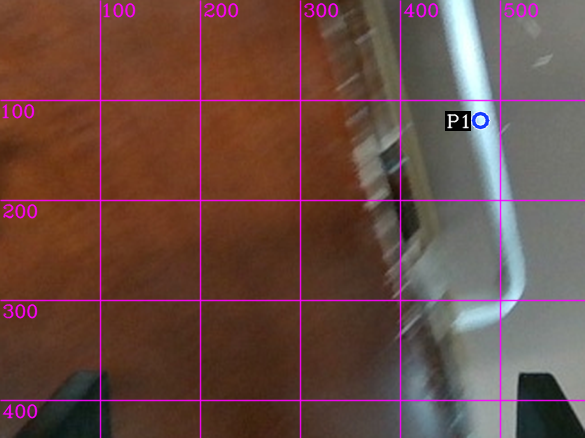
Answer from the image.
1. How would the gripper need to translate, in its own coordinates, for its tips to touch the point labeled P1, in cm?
8.4 centimetres to the right / 4.4 centimetres up / 26.3 centimetres forward
